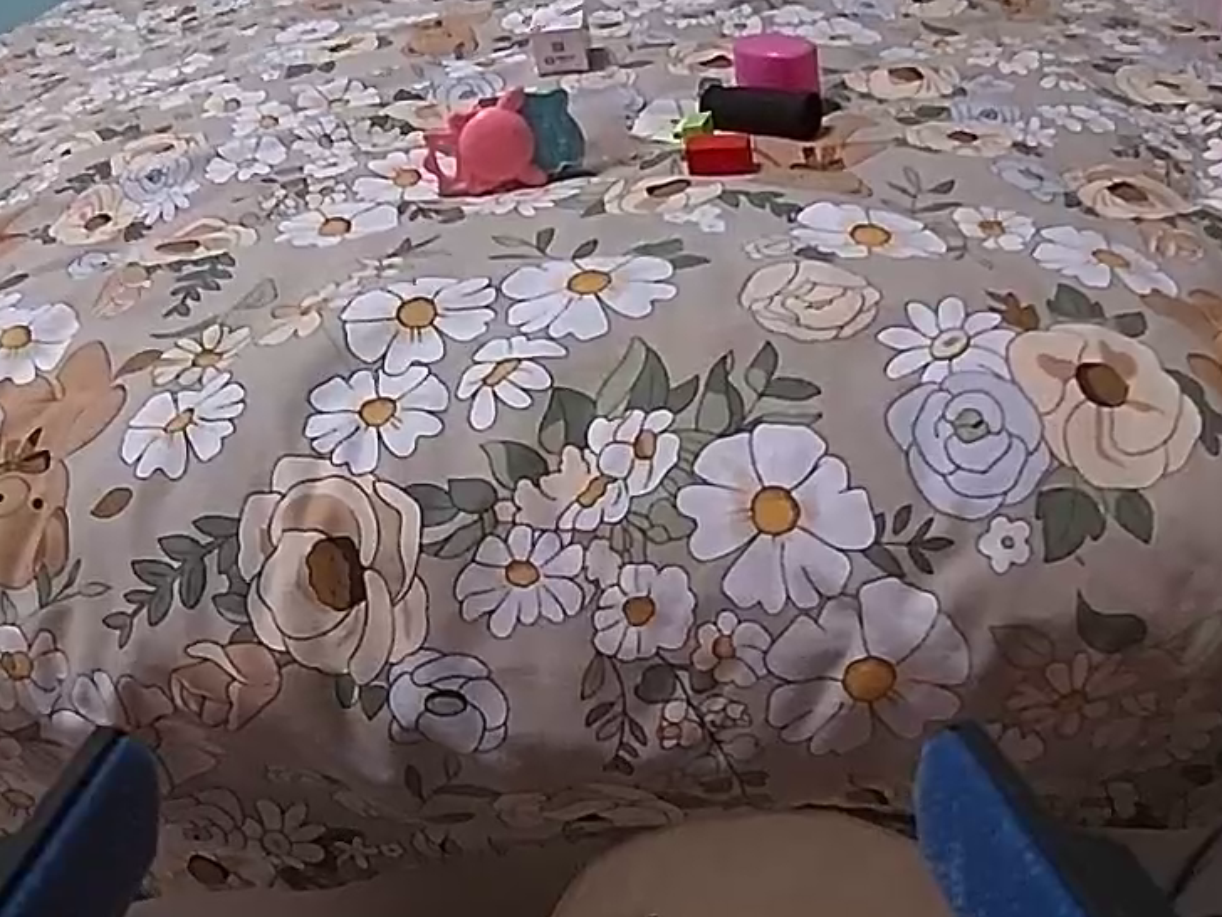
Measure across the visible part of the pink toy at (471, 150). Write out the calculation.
True size ≈ 7.5 cm
Endpoints: (426, 163), (535, 134)
Size in pixels = sqrt((535 - 426)^2 + (163 - 134)^2) = 113 px
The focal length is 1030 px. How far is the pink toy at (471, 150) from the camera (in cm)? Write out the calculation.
Distance = focal length * true size / size in pixels = 1030 * 7.5 / 113 = 68.4 cm
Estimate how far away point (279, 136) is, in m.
0.743
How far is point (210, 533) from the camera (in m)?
0.429
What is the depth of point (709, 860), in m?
0.567
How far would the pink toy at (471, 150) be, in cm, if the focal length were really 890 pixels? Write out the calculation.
Distance = focal length * true size / size in pixels = 890 * 7.5 / 113 = 59.1 cm
